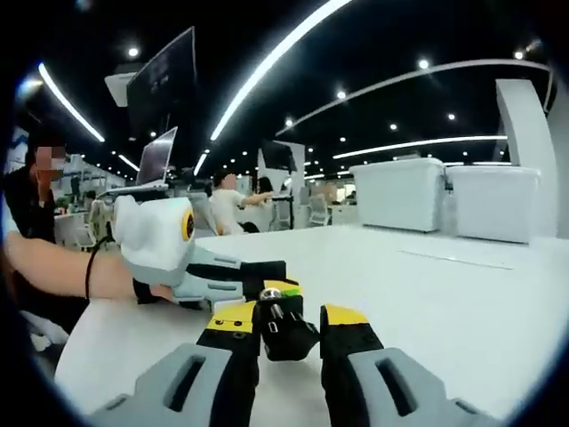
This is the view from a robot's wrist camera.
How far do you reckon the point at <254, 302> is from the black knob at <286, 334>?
0.03 m
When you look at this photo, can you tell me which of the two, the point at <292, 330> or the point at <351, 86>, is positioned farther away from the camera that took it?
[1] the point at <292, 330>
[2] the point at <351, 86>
2
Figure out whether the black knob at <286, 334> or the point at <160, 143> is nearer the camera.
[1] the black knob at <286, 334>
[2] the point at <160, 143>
1
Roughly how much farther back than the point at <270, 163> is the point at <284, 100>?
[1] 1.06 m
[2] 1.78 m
1
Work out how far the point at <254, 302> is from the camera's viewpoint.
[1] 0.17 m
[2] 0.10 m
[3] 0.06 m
2
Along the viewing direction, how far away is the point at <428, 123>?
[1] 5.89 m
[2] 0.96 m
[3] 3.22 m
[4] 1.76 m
3
